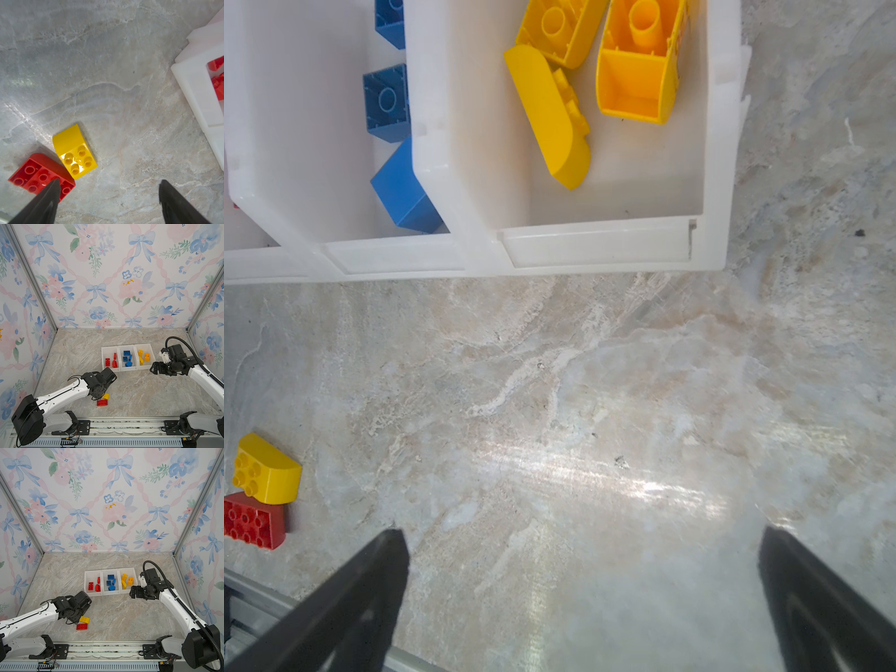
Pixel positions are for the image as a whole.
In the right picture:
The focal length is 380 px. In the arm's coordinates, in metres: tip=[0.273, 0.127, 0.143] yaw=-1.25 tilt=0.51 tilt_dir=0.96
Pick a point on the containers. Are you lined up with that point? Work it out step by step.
Containers: pixel (598, 250)
Where the gripper would land: (653, 413)
Error right in the picture ≈ -0.021 m
Error up in the picture ≈ 0.083 m
Picture right, in the arm's axes = (cos(yaw), sin(yaw)) = (cos(-1.25), sin(-1.25)) = (0.315, -0.949)
Picture up, in the arm's axes = (-sin(yaw), cos(yaw)) = (0.949, 0.315)
Move = error right * picture right + error up * picture up = -0.021 * (0.315, -0.949) + 0.083 * (0.949, 0.315) = (0.072, 0.046) m
New position = tip + move = (0.273, 0.127) + (0.072, 0.046) = (0.345, 0.173) m
Length of the move = sqrt(0.072^2 + 0.046^2) = 0.085 m
Lined up (within 0.02 m)? 0.085 >= 0.02, so no
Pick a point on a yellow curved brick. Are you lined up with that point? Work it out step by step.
Yellow curved brick: pixel (266, 468)
Where the gripper would land: (653, 413)
Error right in the picture ≈ -0.306 m
Error up in the picture ≈ -0.063 m
Picture right, in the arm's axes = (cos(yaw), sin(yaw)) = (cos(-1.25), sin(-1.25)) = (0.315, -0.949)
Picture up, in the arm's axes = (-sin(yaw), cos(yaw)) = (0.949, 0.315)
Move = error right * picture right + error up * picture up = -0.306 * (0.315, -0.949) + (-0.063) * (0.949, 0.315) = (-0.156, 0.271) m
New position = tip + move = (0.273, 0.127) + (-0.156, 0.271) = (0.117, 0.398) m
Length of the move = sqrt((-0.156)^2 + 0.271^2) = 0.313 m
Lined up (within 0.02 m)? 0.313 >= 0.02, so no
